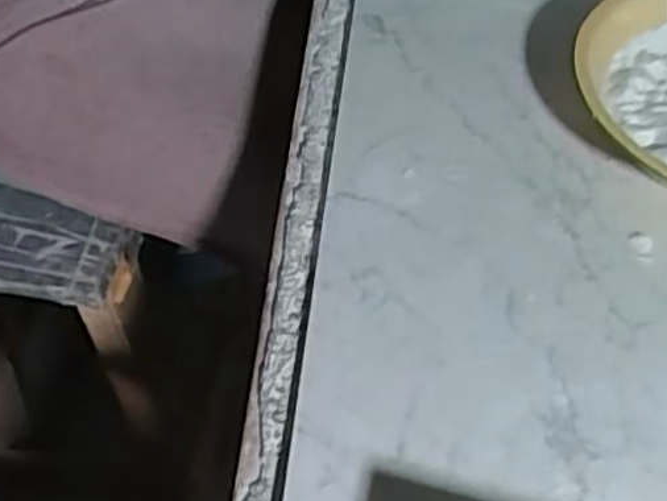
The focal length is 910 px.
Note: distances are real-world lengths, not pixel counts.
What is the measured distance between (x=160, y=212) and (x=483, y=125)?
0.260 m

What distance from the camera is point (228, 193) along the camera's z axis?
26.56 inches

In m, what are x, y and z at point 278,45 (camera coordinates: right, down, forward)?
(-0.042, -0.160, 0.711)

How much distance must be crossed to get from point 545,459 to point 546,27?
0.982 ft

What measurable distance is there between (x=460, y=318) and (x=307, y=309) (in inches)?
3.16

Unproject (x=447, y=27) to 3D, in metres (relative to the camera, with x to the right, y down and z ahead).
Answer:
(0.076, -0.150, 0.602)

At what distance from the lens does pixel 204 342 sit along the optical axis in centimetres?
103.1

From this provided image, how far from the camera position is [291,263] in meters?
0.505

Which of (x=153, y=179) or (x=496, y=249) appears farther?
(x=153, y=179)

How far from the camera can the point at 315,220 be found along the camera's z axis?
517mm

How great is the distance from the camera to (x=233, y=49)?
0.704m

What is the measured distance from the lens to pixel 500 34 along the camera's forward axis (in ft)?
1.949

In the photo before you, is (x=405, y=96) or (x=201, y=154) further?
(x=201, y=154)

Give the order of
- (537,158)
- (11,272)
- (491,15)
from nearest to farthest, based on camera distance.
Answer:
1. (537,158)
2. (491,15)
3. (11,272)

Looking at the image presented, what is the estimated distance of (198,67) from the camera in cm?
68.4

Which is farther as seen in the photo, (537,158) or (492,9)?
(492,9)

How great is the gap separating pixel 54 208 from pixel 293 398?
0.333m

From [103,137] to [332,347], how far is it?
0.277 m

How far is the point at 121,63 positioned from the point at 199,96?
5.9cm

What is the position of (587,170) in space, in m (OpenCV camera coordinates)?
(0.150, -0.047, 0.529)

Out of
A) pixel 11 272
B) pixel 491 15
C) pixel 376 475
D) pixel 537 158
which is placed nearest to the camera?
pixel 376 475

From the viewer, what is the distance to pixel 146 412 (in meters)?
0.921

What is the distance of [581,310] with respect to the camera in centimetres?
47.3
